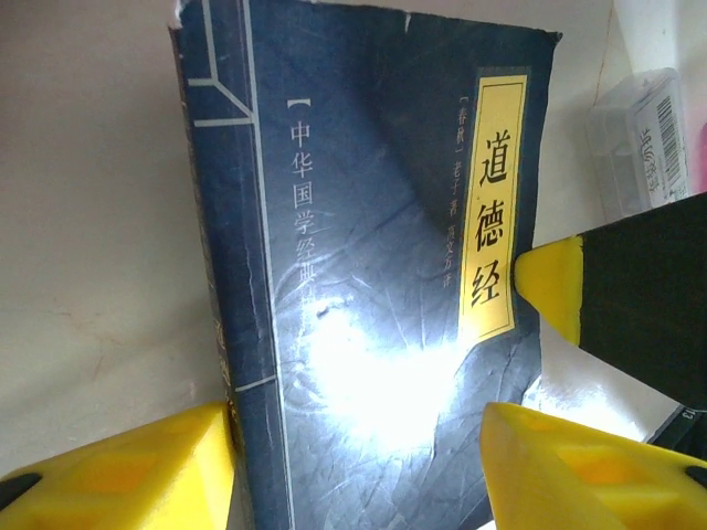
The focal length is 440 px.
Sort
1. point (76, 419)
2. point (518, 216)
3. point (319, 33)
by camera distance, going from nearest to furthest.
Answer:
point (319, 33) < point (76, 419) < point (518, 216)

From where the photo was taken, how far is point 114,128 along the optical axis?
0.098 metres

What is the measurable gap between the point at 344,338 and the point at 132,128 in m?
0.071

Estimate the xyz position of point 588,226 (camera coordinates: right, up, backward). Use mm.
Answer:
(107, 17, -197)

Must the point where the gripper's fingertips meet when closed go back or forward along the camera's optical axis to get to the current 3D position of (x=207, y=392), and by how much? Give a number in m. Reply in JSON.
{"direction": "forward", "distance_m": 0.030}

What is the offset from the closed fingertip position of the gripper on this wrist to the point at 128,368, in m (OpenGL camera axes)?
(-0.060, 0.008, -0.018)

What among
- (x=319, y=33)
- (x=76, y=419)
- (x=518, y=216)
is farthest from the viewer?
(x=518, y=216)

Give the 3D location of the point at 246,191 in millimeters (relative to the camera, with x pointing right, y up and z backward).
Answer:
(-20, 13, -80)

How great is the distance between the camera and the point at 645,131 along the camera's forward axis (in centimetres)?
18.0

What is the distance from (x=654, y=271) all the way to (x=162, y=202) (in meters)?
0.130

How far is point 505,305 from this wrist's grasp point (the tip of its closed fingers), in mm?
83

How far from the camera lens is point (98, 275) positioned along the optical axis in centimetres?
10.3

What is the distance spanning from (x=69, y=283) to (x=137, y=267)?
1.5cm

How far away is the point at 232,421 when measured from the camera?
0.292ft

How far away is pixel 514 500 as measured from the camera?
76 millimetres

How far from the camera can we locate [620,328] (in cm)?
12.5

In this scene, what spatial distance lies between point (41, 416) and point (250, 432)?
54mm

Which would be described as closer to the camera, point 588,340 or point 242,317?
point 242,317

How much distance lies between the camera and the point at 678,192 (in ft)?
0.648

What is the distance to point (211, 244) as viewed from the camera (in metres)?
0.079

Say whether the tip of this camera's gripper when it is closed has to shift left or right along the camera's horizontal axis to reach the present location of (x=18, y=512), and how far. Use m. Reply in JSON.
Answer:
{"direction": "left", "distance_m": 0.045}

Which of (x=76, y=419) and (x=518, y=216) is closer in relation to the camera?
(x=76, y=419)

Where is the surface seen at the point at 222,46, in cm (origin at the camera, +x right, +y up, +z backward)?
(-2.1, 3.5, -6.8)

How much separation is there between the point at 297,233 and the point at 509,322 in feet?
0.326

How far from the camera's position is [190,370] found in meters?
0.119

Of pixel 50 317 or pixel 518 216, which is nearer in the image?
pixel 50 317
